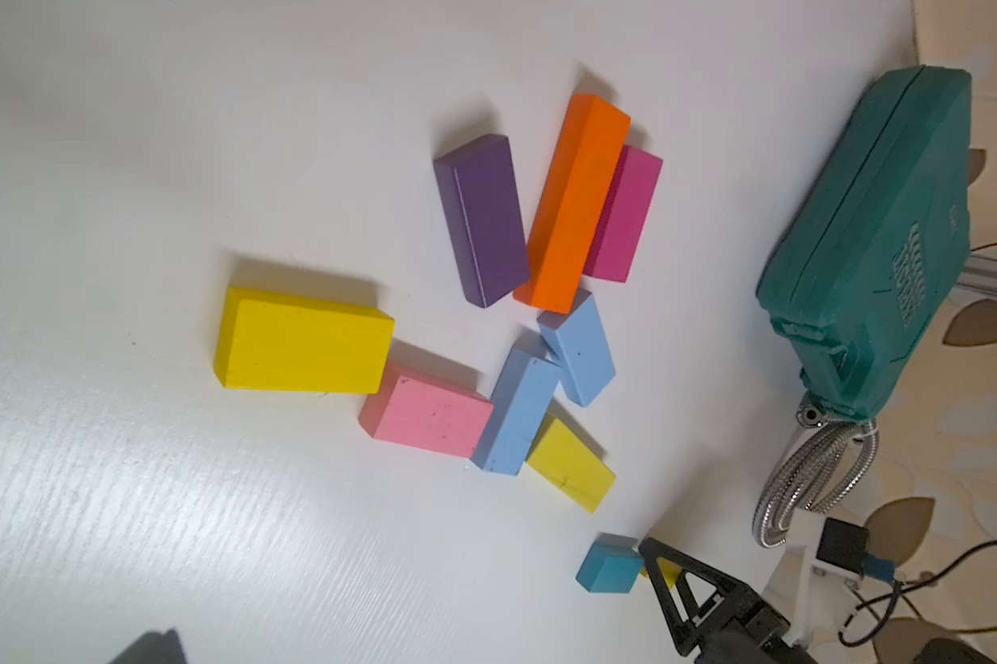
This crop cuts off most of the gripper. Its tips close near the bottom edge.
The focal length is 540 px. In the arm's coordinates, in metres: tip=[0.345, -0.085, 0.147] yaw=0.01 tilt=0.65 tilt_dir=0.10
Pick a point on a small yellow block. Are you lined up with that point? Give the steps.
Small yellow block: pixel (298, 344)
Spot straight below the gripper: (220, 383)
Offset right in the image ≈ 0.024 m
Offset up in the image ≈ 0.013 m
Image right, in the arm's axes = (cos(yaw), sin(yaw)) = (cos(0.01), sin(0.01)) = (1.000, 0.010)
Image up, in the arm's axes = (-sin(yaw), cos(yaw)) = (-0.010, 1.000)
Move = offset right × image right + offset up × image up = 0.024 × (1.000, 0.010) + 0.013 × (-0.010, 1.000) = (0.024, 0.013) m
Goal = tip + move = (0.345, -0.085) + (0.024, 0.013) = (0.369, -0.072) m
Length of the move = √(0.024² + 0.013²) = 0.027 m
Lined up (within 0.02 m)? 0.027 ≥ 0.02, so no
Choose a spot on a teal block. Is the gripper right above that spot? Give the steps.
Teal block: pixel (608, 571)
Spot straight below the gripper: (220, 383)
Offset right in the image ≈ 0.231 m
Offset up in the image ≈ -0.201 m
Image right, in the arm's axes = (cos(yaw), sin(yaw)) = (cos(0.01), sin(0.01)) = (1.000, 0.010)
Image up, in the arm's axes = (-sin(yaw), cos(yaw)) = (-0.010, 1.000)
Move = offset right × image right + offset up × image up = 0.231 × (1.000, 0.010) + (-0.201) × (-0.010, 1.000) = (0.233, -0.199) m
Goal = tip + move = (0.345, -0.085) + (0.233, -0.199) = (0.578, -0.284) m
Length of the move = √(0.233² + (-0.199)²) = 0.306 m
Lined up (within 0.02 m)? 0.306 ≥ 0.02, so no
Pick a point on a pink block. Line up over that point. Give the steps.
Pink block: pixel (624, 213)
Spot straight below the gripper: (220, 383)
Offset right in the image ≈ 0.192 m
Offset up in the image ≈ 0.038 m
Image right, in the arm's axes = (cos(yaw), sin(yaw)) = (cos(0.01), sin(0.01)) = (1.000, 0.010)
Image up, in the arm's axes = (-sin(yaw), cos(yaw)) = (-0.010, 1.000)
Move = offset right × image right + offset up × image up = 0.192 × (1.000, 0.010) + 0.038 × (-0.010, 1.000) = (0.192, 0.040) m
Goal = tip + move = (0.345, -0.085) + (0.192, 0.040) = (0.537, -0.045) m
Length of the move = √(0.192² + 0.040²) = 0.196 m
Already lined up (within 0.02 m)? 0.196 ≥ 0.02, so no
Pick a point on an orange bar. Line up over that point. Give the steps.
Orange bar: pixel (592, 136)
Spot straight below the gripper: (220, 383)
Offset right in the image ≈ 0.164 m
Offset up in the image ≈ 0.072 m
Image right, in the arm's axes = (cos(yaw), sin(yaw)) = (cos(0.01), sin(0.01)) = (1.000, 0.010)
Image up, in the arm's axes = (-sin(yaw), cos(yaw)) = (-0.010, 1.000)
Move = offset right × image right + offset up × image up = 0.164 × (1.000, 0.010) + 0.072 × (-0.010, 1.000) = (0.163, 0.074) m
Goal = tip + move = (0.345, -0.085) + (0.163, 0.074) = (0.508, -0.011) m
Length of the move = √(0.163² + 0.074²) = 0.179 m
Already lined up (within 0.02 m)? 0.179 ≥ 0.02, so no
